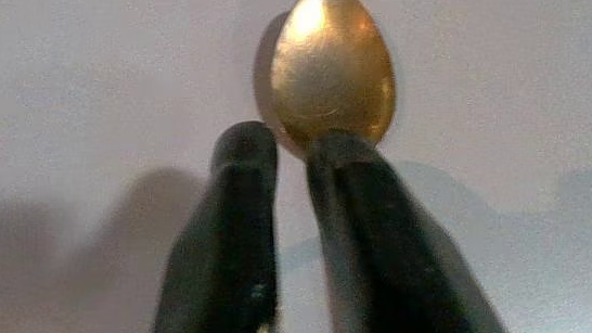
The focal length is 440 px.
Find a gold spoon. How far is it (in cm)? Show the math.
Position in the image: (332, 76)
Edges: (271, 71), (389, 60)
Apparent size = sqrt((389 - 271)^2 + (71 - 60)^2) = 119 px
Actual size ≈ 3.7 cm
Depth = focal length * actual size / apparent size = 440 * 3.7 / 119 = 13.7 cm
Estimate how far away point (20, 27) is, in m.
0.159
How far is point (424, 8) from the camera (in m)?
0.150
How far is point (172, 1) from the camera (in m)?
0.160
